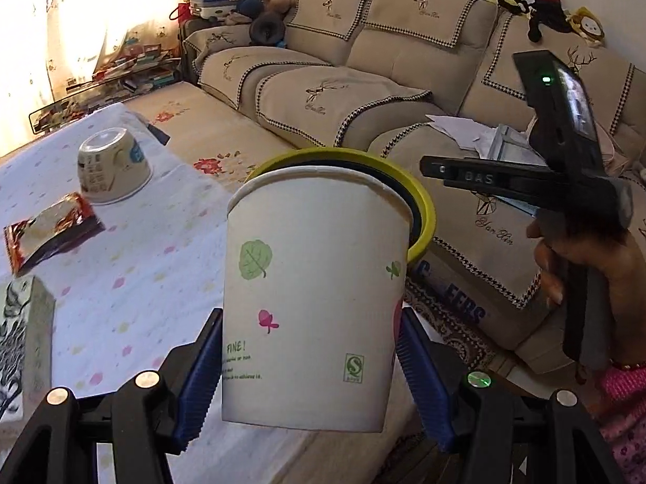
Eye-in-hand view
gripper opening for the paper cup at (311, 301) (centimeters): 5.7
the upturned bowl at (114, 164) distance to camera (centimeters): 28.6
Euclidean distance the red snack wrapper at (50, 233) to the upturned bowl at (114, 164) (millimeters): 99
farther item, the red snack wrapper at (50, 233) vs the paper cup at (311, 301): red snack wrapper
